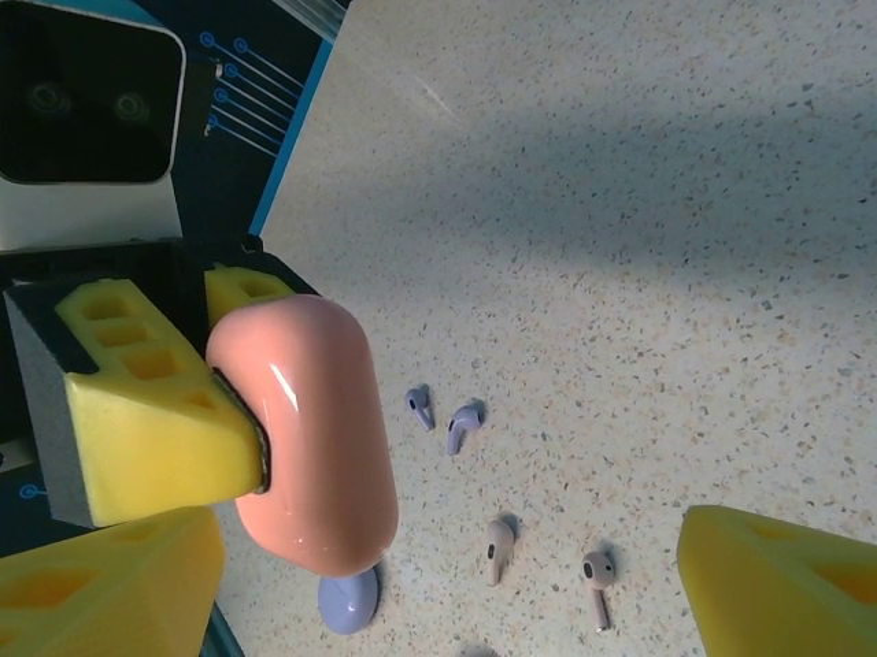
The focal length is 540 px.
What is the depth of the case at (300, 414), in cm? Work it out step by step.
True size: about 5.5 cm
Edge pixels: (278, 300), (332, 575)
Apparent size = sqrt((332 - 278)^2 + (575 - 300)^2) = 280 px
Depth = focal length * true size / apparent size = 540 * 5.5 / 280 = 10.6 cm
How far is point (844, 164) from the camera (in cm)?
22.2
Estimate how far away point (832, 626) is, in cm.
5.8
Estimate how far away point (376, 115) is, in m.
0.557
